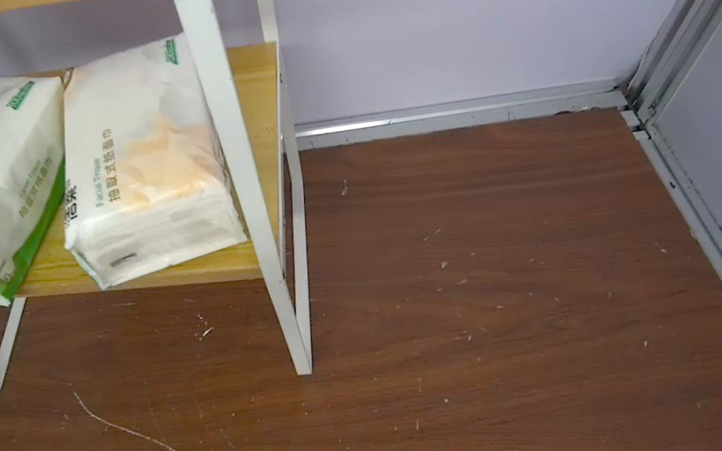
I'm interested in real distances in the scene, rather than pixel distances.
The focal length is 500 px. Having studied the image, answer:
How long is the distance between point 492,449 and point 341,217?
0.782 ft

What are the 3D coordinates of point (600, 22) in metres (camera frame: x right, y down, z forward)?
(0.231, -0.190, 0.574)

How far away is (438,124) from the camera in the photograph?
23.59 inches

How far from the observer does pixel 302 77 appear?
536mm

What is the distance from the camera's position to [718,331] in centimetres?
46.8

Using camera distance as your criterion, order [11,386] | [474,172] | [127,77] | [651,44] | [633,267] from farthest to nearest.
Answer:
[651,44], [474,172], [633,267], [11,386], [127,77]

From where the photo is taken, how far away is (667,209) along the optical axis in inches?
21.16

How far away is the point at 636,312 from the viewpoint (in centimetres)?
47.4

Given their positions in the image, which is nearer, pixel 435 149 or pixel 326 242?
pixel 326 242

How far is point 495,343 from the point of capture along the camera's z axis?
44.9 centimetres

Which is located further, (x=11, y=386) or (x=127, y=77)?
(x=11, y=386)

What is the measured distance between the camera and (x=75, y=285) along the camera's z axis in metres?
0.269

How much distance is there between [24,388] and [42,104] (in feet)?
0.895

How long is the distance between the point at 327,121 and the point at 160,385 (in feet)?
1.094

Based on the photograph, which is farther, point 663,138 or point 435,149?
point 663,138

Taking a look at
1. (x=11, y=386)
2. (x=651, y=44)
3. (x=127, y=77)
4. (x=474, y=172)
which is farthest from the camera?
(x=651, y=44)

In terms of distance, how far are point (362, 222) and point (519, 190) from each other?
0.158m

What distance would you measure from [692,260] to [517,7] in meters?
0.267

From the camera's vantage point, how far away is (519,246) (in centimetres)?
50.7

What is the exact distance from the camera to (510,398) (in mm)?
424

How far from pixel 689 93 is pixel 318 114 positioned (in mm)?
382

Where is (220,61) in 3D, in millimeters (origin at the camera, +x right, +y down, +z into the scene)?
(-49, -53, 168)

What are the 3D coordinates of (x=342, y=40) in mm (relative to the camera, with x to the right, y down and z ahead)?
(-23, -173, 513)
